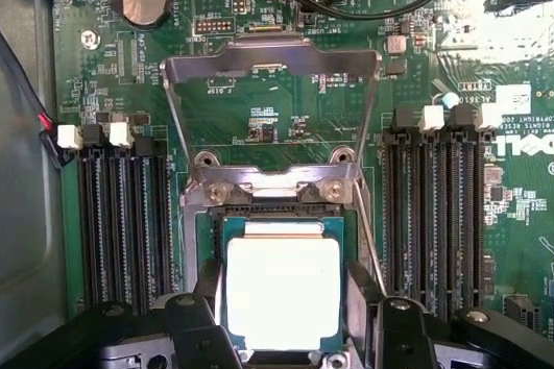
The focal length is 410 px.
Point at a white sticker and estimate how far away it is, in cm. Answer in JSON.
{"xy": [514, 96], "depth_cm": 16.2}
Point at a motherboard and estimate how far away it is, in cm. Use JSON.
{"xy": [498, 41], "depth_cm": 16.1}
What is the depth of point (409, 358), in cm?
8.1
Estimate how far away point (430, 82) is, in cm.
16.4
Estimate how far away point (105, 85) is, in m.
0.173
